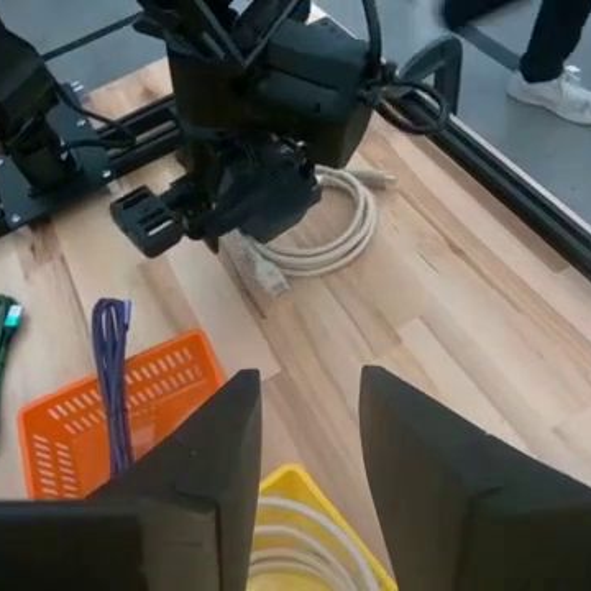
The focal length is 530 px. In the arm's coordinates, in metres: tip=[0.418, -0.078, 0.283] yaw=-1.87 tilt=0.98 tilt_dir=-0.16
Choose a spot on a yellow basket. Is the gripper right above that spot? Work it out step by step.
Yellow basket: pixel (291, 485)
Spot straight below the gripper: (369, 582)
Offset right in the picture ~ -0.042 m
Offset up in the picture ~ 0.050 m
Picture right, in the arm's axes = (cos(yaw), sin(yaw)) = (cos(-1.87), sin(-1.87)) = (-0.295, -0.956)
Picture up, in the arm's axes = (-sin(yaw), cos(yaw)) = (0.956, -0.295)
Move = offset right * picture right + offset up * picture up = -0.042 * (-0.295, -0.956) + 0.050 * (0.956, -0.295) = (0.060, 0.025) m
Target = tip + move = (0.418, -0.078) + (0.060, 0.025) = (0.478, -0.053) m
Length of the move = sqrt(0.060**2 + 0.025**2) = 0.065 m
Lined up (within 0.02 m)? 0.065 >= 0.02, so no
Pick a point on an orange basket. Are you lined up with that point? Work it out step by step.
Orange basket: pixel (174, 375)
Spot straight below the gripper: (369, 582)
Offset right in the picture ~ -0.137 m
Offset up in the picture ~ 0.148 m
Picture right, in the arm's axes = (cos(yaw), sin(yaw)) = (cos(-1.87), sin(-1.87)) = (-0.295, -0.956)
Picture up, in the arm's axes = (-sin(yaw), cos(yaw)) = (0.956, -0.295)
Move = offset right * picture right + offset up * picture up = -0.137 * (-0.295, -0.956) + 0.148 * (0.956, -0.295) = (0.182, 0.087) m
Target = tip + move = (0.418, -0.078) + (0.182, 0.087) = (0.600, 0.009) m
Length of the move = sqrt(0.182**2 + 0.087**2) = 0.202 m
Lined up (within 0.02 m)? 0.202 >= 0.02, so no
